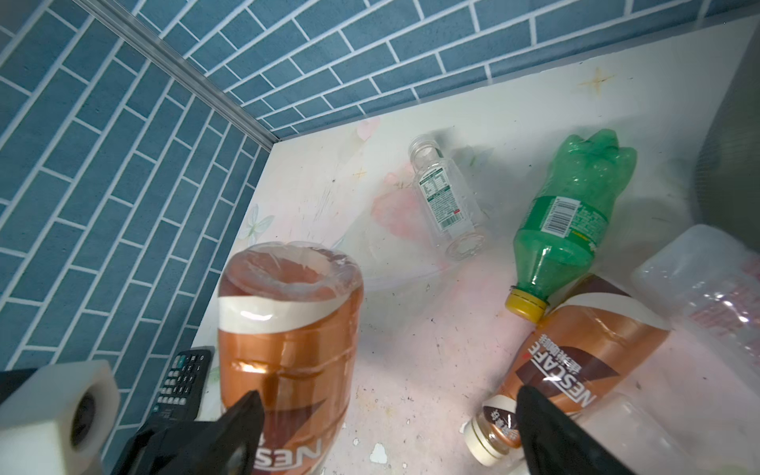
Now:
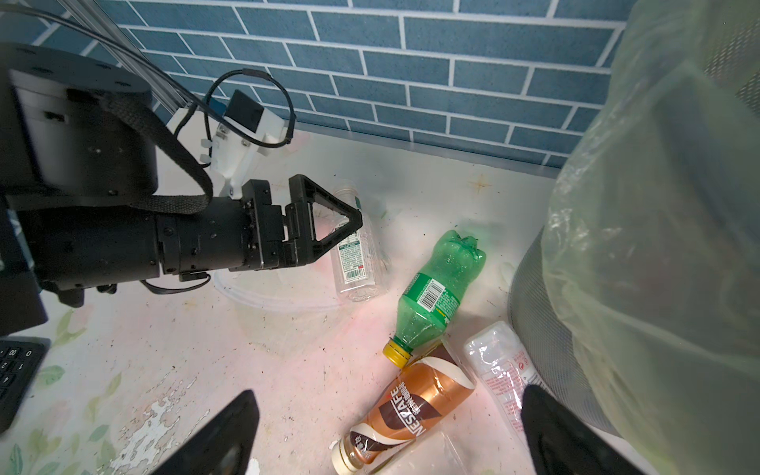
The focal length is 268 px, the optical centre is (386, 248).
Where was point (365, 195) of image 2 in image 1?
[447, 149]
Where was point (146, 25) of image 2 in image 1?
[240, 79]
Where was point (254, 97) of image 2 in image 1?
[326, 107]
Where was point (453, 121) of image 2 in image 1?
[539, 22]
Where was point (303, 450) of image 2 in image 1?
[430, 435]
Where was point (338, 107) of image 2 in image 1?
[401, 76]
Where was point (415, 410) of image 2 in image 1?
[572, 367]
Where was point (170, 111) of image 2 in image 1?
[268, 149]
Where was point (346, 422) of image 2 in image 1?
[475, 400]
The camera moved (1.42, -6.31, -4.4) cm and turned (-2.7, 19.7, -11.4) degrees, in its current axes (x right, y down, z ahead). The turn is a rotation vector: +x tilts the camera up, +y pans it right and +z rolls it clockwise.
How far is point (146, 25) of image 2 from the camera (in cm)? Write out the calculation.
In image 1: (240, 79)
Lens distortion: small, but non-square pixels can throw off triangulation
Estimated depth ≈ 45.9 cm
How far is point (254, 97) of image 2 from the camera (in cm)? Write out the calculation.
In image 1: (326, 107)
Lens distortion: small, but non-square pixels can throw off triangulation
Estimated depth ≈ 52.7 cm
